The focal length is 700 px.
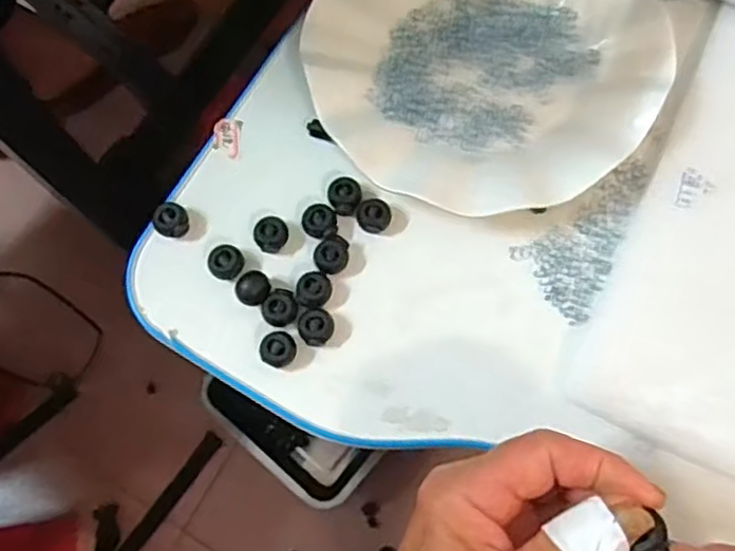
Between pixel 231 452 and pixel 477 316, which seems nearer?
pixel 477 316

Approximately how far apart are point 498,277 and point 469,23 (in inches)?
5.65

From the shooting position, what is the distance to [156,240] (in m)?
0.368

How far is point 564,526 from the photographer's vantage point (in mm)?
257

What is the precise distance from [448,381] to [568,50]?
7.52 inches

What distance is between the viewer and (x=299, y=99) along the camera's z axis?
1.262 ft

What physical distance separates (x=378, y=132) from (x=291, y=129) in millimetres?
49

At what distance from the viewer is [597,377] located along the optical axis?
0.341 metres

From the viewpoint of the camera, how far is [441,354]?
1.132ft

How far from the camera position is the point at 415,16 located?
1.308ft

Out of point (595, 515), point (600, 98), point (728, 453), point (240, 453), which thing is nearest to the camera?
point (595, 515)

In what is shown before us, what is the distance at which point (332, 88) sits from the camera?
14.50 inches

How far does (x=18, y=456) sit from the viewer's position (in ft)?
3.295

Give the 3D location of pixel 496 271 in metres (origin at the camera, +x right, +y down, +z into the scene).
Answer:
(0.067, -0.002, 0.357)

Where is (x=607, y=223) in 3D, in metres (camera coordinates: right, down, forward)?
(0.125, -0.027, 0.362)

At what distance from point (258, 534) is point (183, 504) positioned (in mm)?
113

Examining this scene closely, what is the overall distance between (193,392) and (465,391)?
730 mm

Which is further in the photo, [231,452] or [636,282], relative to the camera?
[231,452]

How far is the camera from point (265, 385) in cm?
34.7

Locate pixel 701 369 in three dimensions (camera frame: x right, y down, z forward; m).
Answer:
(0.163, 0.046, 0.338)

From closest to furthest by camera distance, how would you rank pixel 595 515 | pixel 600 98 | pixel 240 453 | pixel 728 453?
pixel 595 515
pixel 728 453
pixel 600 98
pixel 240 453

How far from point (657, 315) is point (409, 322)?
12.4 cm

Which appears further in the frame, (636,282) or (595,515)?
(636,282)
